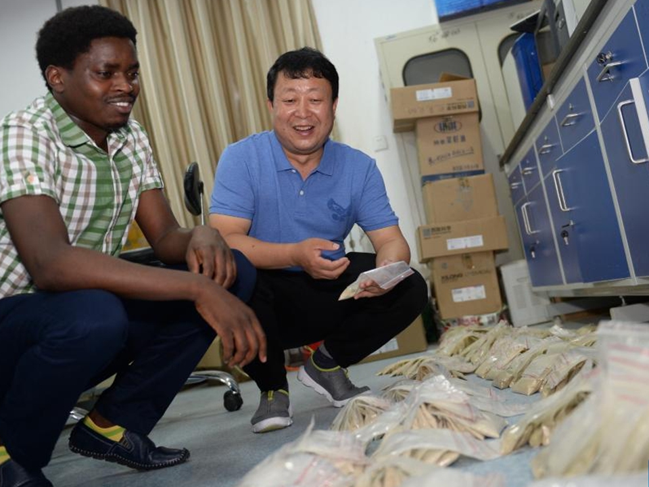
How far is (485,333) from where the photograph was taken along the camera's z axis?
2421 mm

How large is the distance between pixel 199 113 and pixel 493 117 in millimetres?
1767

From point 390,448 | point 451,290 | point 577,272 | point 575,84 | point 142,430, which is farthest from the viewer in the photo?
point 451,290

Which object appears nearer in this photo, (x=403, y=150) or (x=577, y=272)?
(x=577, y=272)

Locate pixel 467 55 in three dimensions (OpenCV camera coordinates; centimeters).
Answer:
(86, -113, 402)

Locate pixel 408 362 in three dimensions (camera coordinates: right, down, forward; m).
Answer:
(0.27, 0.38, 2.15)

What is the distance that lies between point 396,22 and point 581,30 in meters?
2.43

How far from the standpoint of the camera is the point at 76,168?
123 centimetres

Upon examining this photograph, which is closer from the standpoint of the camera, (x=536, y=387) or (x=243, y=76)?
(x=536, y=387)

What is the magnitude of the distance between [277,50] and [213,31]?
42 centimetres

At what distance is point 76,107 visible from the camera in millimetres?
1261

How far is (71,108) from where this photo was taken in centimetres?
127

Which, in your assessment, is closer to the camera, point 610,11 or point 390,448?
point 390,448

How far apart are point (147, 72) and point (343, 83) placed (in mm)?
1202

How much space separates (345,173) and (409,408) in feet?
2.90

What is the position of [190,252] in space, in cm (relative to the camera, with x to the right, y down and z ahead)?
(-26, 2, 127)

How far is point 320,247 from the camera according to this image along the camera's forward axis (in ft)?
4.94

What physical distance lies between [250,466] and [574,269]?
1754 mm

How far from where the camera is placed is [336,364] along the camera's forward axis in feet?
5.91

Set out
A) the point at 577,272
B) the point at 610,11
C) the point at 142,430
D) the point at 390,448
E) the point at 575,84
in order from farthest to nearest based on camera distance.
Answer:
the point at 577,272 → the point at 575,84 → the point at 610,11 → the point at 142,430 → the point at 390,448

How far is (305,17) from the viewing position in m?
4.06

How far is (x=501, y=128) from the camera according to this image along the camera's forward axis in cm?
401

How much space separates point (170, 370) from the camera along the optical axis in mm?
1297
